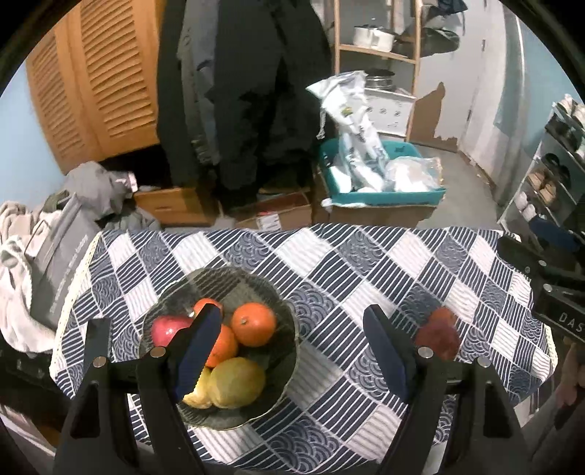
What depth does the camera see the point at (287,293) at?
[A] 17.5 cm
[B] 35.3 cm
B
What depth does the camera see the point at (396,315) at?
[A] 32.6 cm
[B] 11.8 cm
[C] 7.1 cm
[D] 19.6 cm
A
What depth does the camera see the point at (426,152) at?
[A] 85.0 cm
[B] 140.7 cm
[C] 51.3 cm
B
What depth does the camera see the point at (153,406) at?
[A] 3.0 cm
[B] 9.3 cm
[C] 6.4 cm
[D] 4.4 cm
D
